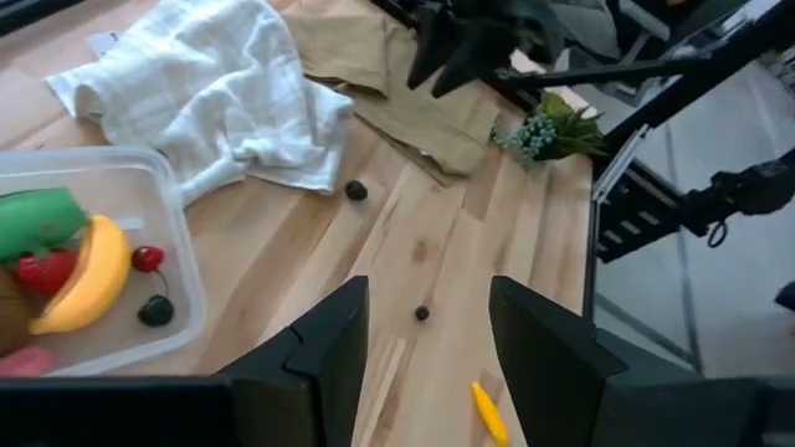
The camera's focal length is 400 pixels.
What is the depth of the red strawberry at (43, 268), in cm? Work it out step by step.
Real span ≈ 3.1 cm
Edge pixels: (33, 290), (54, 249)
Span in the image = √((54 − 33)² + (290 − 249)²) = 46 px
Depth = focal length × real span / span in the image = 400 × 3.1 / 46 = 27.0 cm
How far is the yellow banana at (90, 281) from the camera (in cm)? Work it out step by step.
Real span ≈ 8.6 cm
Edge pixels: (61, 332), (121, 229)
Span in the image = √((121 − 61)² + (332 − 229)²) = 119 px
Depth = focal length × real span / span in the image = 400 × 8.6 / 119 = 28.9 cm
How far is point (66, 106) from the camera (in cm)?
38.6
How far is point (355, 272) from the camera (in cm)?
44.5
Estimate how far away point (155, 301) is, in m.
0.325
